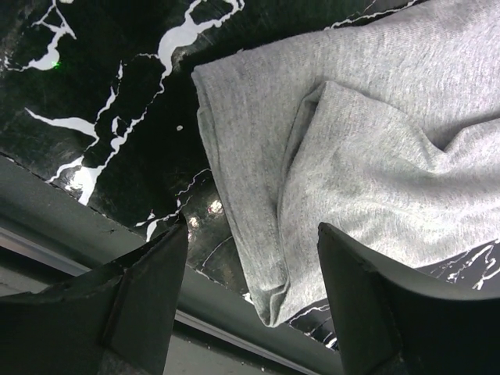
[request] whats the distance gripper tips -> the grey cloth at pixel [360, 129]
Measure in inches. Tell me briefly.
[reply] The grey cloth at pixel [360, 129] is 2.7 inches away.
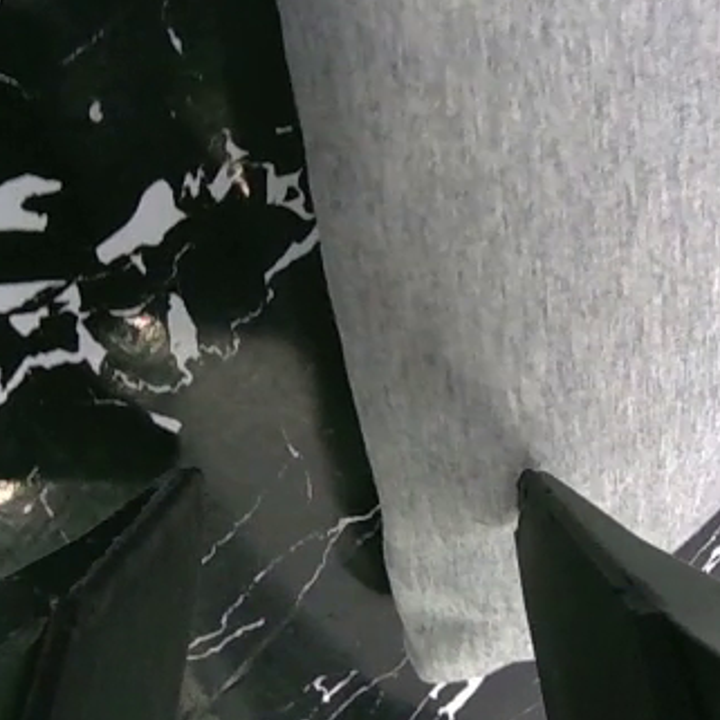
[request] whats the distance gripper tips -> the grey cloth at pixel [687, 122]
Measure in inches. Tell me briefly.
[reply] The grey cloth at pixel [687, 122] is 3.1 inches away.
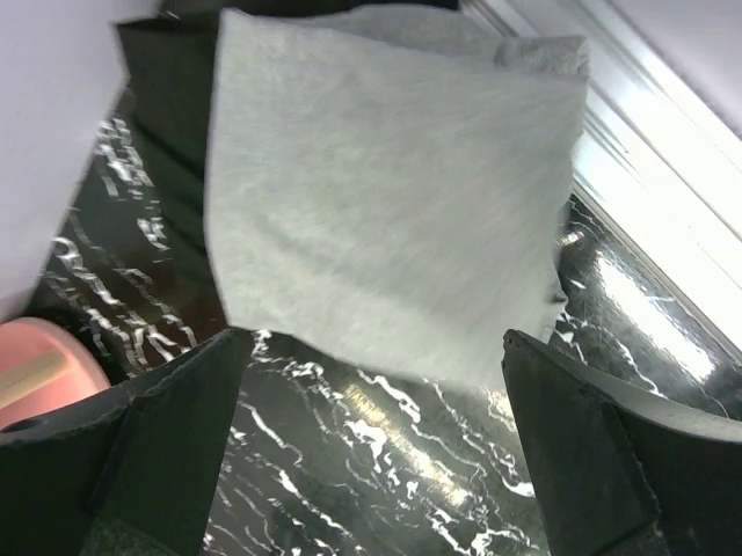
[request] whats the distance gripper tips -> the grey cloth at pixel [390, 176]
Measure in inches. Tell me briefly.
[reply] The grey cloth at pixel [390, 176] is 6.5 inches away.
